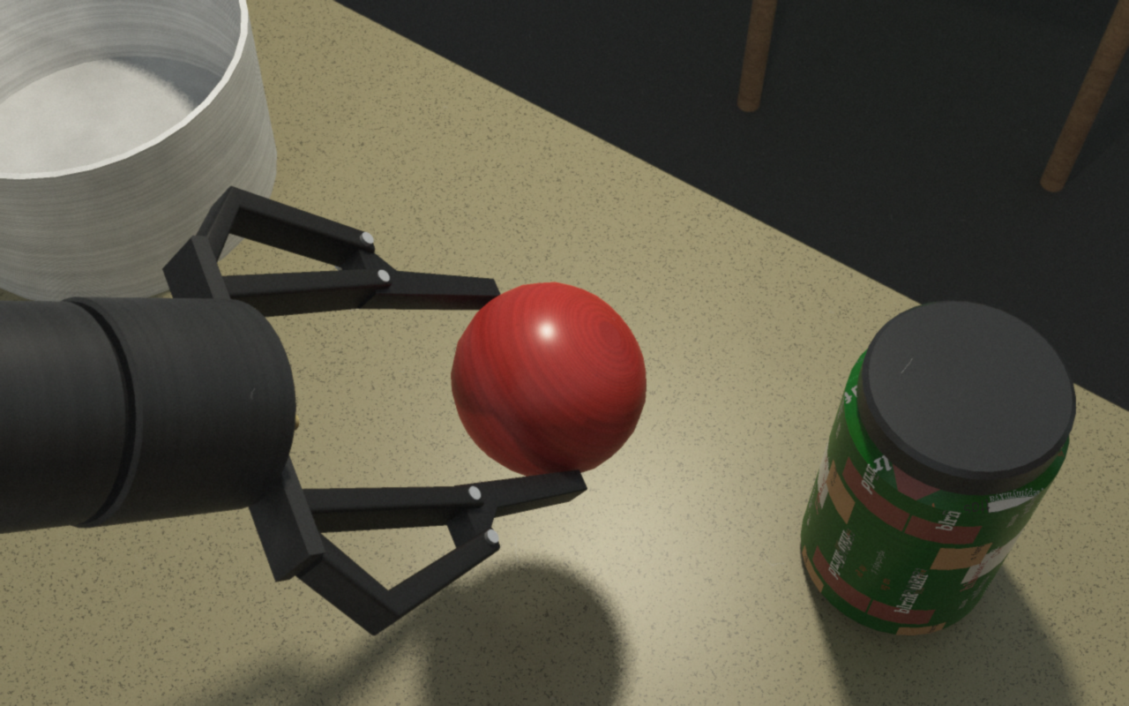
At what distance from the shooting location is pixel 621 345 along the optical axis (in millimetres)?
487

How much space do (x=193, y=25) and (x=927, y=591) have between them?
1.505 ft

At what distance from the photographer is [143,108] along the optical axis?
731 millimetres

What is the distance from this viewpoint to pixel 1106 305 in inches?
62.79

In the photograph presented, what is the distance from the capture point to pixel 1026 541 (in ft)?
1.970

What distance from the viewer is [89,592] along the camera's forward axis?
58.5cm

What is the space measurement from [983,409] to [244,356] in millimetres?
252

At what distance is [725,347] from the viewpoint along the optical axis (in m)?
0.655

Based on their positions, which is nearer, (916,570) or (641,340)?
(916,570)

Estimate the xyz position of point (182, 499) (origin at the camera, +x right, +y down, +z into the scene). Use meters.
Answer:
(-0.100, 0.039, 0.369)

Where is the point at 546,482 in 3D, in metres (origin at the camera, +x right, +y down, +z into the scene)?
(-0.006, 0.044, 0.473)

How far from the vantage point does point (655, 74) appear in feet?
5.881

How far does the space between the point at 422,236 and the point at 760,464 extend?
7.95 inches

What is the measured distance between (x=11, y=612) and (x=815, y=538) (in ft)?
1.086

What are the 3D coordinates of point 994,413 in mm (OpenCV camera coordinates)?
(147, 21, 479)

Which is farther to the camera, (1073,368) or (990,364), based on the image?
(1073,368)

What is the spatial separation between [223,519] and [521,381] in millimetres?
198

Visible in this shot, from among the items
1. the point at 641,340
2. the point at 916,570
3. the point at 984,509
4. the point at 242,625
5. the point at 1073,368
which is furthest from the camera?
the point at 1073,368

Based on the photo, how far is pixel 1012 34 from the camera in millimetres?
1836

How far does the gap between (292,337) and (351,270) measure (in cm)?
20.8

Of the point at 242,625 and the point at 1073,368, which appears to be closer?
the point at 242,625

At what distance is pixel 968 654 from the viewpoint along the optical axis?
0.572 meters

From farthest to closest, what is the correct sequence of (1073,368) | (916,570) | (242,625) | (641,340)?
(1073,368) > (641,340) > (242,625) > (916,570)
